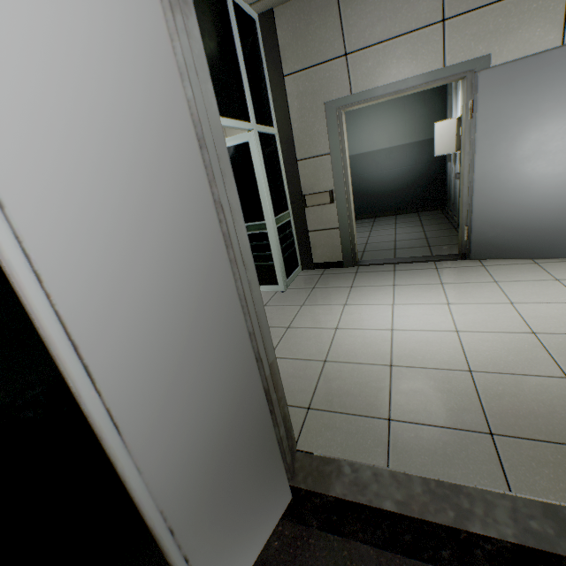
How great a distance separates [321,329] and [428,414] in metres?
1.24

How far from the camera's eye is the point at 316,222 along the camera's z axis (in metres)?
4.19

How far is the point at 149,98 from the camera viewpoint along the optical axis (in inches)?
27.7

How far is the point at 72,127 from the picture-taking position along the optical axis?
58 centimetres

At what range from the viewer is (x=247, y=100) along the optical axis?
313 centimetres

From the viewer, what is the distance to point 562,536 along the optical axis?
1067 mm

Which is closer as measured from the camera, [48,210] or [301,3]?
[48,210]

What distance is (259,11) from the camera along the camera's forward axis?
3359 millimetres

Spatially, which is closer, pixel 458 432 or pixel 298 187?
pixel 458 432

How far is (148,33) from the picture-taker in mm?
693

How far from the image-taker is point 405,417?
1670 millimetres

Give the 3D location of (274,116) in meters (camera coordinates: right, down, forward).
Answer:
(-0.11, -2.22, 3.77)

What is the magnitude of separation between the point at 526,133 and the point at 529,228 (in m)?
1.00

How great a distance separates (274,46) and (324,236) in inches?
96.3

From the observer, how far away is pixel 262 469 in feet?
3.82

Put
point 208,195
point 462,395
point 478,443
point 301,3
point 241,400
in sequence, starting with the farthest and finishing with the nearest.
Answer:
1. point 301,3
2. point 462,395
3. point 478,443
4. point 241,400
5. point 208,195

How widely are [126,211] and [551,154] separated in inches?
155

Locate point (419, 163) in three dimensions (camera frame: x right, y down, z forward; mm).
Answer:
(3191, -2799, 6609)

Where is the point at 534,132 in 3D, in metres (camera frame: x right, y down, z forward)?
(2.54, -1.52, 2.86)

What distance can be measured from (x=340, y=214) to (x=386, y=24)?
6.82 ft

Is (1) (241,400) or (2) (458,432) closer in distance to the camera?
(1) (241,400)

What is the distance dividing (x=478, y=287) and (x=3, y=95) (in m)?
3.53

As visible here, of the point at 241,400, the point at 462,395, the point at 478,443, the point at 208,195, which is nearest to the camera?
the point at 208,195
